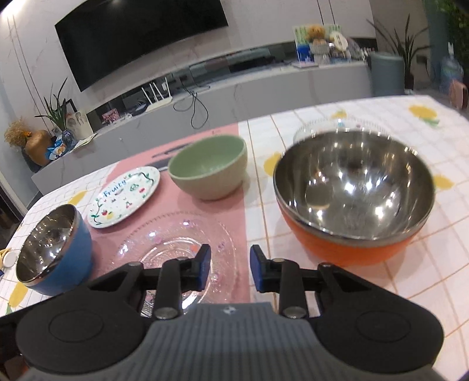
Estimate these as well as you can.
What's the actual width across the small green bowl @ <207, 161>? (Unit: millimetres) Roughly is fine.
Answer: Approximately 87 millimeters
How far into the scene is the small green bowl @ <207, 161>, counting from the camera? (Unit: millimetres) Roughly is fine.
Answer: Approximately 296 millimeters
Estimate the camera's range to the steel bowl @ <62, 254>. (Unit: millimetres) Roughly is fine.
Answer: Approximately 171 millimeters
